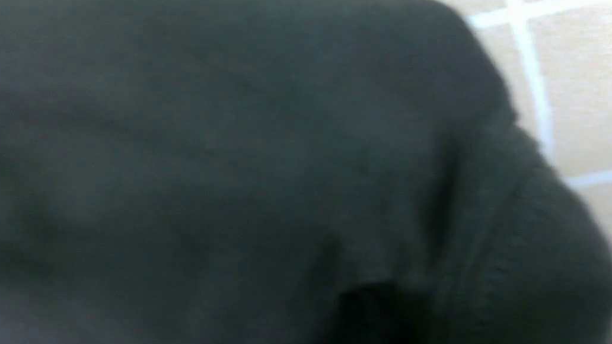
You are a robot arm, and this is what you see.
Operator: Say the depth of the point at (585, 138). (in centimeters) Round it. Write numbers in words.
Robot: twelve centimetres
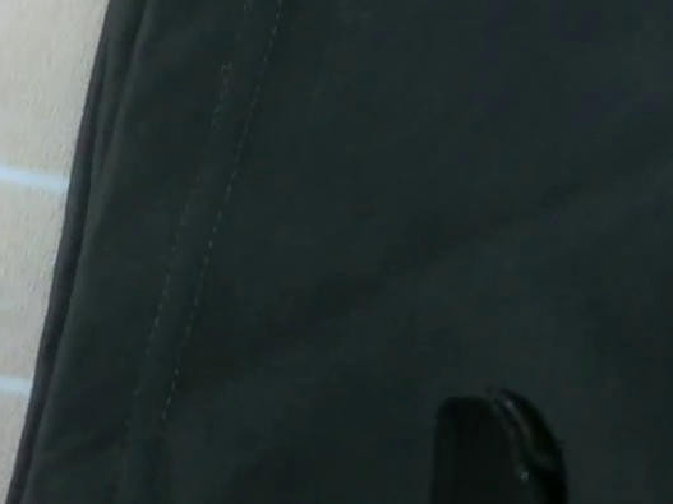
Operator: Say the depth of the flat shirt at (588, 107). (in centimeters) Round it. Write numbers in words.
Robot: twenty-two centimetres
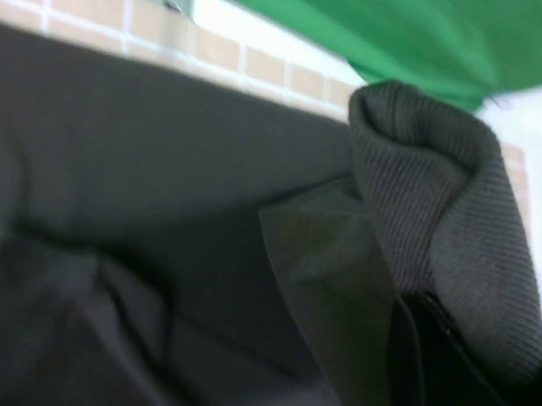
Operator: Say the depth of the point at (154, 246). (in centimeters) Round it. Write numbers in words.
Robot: thirty-one centimetres
